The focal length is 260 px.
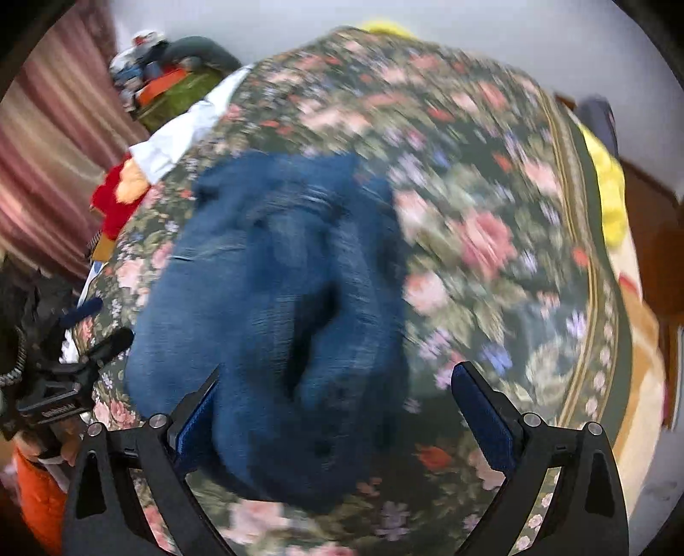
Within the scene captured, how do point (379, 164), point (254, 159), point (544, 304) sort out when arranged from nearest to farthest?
point (544, 304) < point (254, 159) < point (379, 164)

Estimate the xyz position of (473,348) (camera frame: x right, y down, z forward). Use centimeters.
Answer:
(9.0, 4.3, 16.6)

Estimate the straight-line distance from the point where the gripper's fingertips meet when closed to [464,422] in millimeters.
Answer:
96

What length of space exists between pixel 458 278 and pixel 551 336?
8.7cm

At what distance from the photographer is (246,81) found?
483 millimetres

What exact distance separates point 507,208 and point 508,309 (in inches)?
3.37

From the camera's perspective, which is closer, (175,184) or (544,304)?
(544,304)

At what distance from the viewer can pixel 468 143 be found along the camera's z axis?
214 mm

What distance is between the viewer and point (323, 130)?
259 millimetres

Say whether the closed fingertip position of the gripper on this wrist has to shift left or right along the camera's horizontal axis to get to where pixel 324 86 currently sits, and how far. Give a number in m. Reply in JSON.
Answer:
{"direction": "left", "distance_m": 0.041}

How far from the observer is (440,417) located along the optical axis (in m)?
0.151

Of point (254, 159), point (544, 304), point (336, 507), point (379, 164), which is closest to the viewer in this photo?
point (336, 507)

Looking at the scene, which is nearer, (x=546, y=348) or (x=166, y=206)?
(x=546, y=348)

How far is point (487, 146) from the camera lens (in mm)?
215

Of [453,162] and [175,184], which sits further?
[175,184]

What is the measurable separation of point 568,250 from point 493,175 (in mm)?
97

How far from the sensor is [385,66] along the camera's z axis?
1.284ft

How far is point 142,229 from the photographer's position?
1.150 feet

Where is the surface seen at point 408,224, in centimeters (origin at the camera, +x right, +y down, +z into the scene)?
(5.2, -5.3, 20.8)

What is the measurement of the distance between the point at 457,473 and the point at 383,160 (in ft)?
0.854

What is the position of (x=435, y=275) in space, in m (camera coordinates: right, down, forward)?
(0.071, -0.010, 0.198)

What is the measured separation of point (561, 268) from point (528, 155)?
162mm

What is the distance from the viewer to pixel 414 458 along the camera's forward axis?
0.459ft

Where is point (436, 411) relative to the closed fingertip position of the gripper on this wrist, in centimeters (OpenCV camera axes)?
(5.9, 4.5, 2.4)

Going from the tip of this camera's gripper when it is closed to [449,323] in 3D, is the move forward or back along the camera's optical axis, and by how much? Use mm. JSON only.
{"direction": "forward", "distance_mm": 49}

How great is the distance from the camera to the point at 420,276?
0.203 meters

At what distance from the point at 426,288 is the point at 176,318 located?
0.172 metres
